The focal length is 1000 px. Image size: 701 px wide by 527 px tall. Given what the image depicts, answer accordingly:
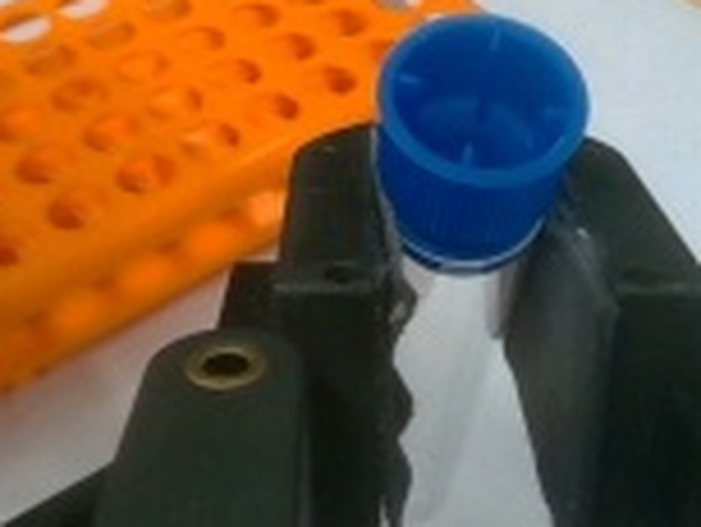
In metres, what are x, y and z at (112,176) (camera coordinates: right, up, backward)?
(-0.070, 0.026, -0.293)

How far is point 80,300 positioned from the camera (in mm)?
296

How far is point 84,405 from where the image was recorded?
11.85 inches

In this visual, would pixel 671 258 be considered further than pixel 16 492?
No

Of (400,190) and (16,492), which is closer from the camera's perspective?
(400,190)

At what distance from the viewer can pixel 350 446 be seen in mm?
77

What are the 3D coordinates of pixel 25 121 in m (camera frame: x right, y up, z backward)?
(-0.104, 0.046, -0.314)

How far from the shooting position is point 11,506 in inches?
11.06

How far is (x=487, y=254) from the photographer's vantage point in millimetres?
75

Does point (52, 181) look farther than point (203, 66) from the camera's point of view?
No

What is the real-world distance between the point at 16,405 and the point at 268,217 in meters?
0.094

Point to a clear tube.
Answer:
(437, 345)

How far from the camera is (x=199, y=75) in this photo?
320mm

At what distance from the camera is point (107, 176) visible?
0.960 feet

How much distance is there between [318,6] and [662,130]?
0.136 m

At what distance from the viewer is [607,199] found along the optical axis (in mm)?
82

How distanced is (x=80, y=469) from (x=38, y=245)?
6.5 centimetres
